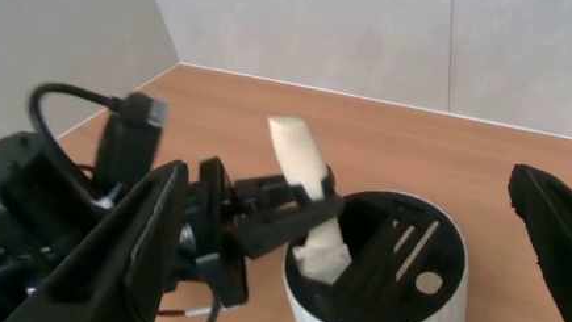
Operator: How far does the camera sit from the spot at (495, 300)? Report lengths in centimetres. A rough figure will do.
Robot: ~46 centimetres
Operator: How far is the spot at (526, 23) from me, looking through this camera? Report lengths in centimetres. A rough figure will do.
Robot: ~58 centimetres
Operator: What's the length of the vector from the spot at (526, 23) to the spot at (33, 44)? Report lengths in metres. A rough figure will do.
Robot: ~0.94 metres
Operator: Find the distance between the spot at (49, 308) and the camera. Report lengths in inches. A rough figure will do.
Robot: ~3 inches
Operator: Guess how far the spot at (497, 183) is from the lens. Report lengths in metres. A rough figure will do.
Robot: ~0.60 metres
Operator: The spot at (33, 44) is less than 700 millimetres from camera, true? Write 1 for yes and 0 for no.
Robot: 0
